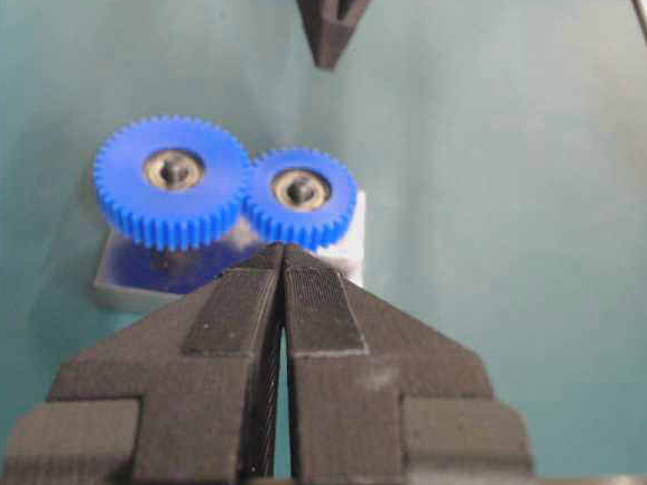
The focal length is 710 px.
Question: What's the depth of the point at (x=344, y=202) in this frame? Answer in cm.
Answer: 36.9 cm, roughly.

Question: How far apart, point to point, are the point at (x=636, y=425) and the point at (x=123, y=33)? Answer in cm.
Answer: Somewhere around 42.9 cm.

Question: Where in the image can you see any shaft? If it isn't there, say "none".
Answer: (x=301, y=189)

